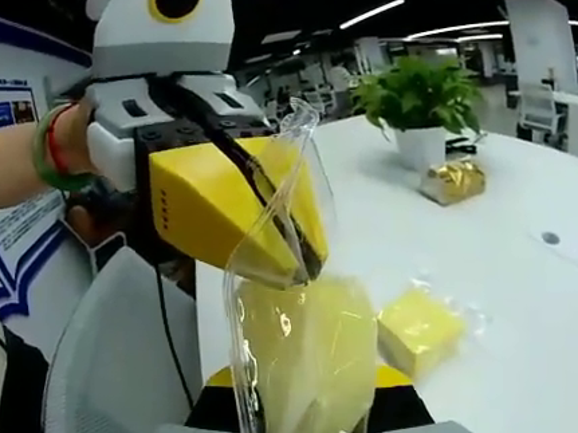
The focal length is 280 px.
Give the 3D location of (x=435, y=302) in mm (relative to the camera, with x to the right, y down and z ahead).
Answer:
(166, 97, 282)

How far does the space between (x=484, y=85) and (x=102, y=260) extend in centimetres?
579.8

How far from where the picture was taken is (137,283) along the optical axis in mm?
396

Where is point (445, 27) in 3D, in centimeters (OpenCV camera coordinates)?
(273.6, -352.2, 371.0)

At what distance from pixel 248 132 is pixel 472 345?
32.5cm

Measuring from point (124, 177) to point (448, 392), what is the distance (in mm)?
318

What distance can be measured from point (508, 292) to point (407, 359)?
7.55 inches

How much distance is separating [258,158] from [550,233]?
55.3 centimetres

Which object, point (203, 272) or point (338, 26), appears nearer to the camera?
point (203, 272)

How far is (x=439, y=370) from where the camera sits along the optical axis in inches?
9.48

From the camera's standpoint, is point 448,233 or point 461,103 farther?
point 461,103

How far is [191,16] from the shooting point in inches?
4.27

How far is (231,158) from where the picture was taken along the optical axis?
0.076 meters

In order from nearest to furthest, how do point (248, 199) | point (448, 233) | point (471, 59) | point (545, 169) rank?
point (248, 199) < point (448, 233) < point (545, 169) < point (471, 59)

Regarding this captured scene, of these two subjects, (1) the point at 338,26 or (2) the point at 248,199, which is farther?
(1) the point at 338,26

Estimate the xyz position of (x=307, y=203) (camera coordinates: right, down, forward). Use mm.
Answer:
(4, -3, 68)

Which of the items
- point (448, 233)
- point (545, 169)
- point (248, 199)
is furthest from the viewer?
point (545, 169)

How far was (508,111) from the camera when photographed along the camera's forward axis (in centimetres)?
329.6

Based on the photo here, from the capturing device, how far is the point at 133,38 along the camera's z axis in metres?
0.098

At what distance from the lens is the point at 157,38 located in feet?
0.343

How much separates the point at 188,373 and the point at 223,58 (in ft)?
1.281

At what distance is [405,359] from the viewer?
0.810ft

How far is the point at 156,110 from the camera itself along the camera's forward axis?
9.4 centimetres
